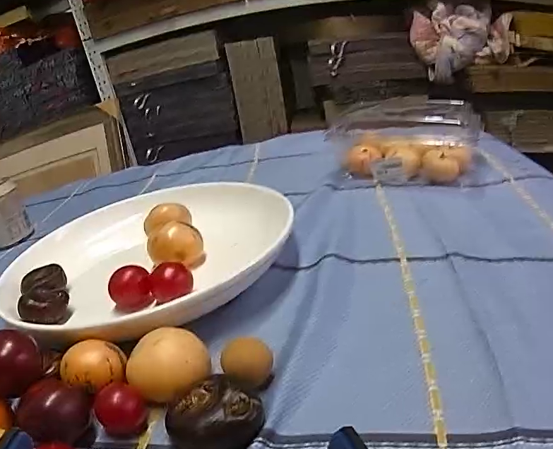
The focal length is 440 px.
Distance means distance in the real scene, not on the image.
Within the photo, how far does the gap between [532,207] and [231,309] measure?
0.308 metres

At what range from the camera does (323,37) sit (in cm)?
134.1

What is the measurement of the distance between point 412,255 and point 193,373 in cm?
19.4

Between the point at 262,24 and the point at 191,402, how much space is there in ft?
4.627

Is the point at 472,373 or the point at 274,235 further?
the point at 274,235

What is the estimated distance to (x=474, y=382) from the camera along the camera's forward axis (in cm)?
20.0

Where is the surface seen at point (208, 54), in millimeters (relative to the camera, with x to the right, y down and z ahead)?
(-196, -576, 1370)

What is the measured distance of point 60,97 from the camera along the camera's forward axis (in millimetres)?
1471

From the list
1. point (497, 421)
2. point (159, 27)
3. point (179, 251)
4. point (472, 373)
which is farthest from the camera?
point (159, 27)

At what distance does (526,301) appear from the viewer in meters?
0.253

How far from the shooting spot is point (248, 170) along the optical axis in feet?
1.952

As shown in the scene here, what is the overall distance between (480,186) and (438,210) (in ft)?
0.277

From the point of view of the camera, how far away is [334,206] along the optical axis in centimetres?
43.1

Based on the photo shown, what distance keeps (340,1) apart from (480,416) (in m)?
1.337

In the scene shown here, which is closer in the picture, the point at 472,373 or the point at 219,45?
the point at 472,373

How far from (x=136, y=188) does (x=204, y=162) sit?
116 millimetres

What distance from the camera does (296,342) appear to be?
0.818 ft

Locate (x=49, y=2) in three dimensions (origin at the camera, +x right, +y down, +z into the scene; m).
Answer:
(-0.919, -1.064, 1.580)

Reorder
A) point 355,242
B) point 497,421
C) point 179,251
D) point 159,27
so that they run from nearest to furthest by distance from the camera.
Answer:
point 497,421, point 179,251, point 355,242, point 159,27

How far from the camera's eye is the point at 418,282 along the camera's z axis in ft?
0.956

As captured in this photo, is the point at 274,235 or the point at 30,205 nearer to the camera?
the point at 274,235

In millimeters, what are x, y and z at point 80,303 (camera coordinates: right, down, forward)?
(-156, 60, 317)

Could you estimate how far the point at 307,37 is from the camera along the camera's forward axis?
53.97 inches
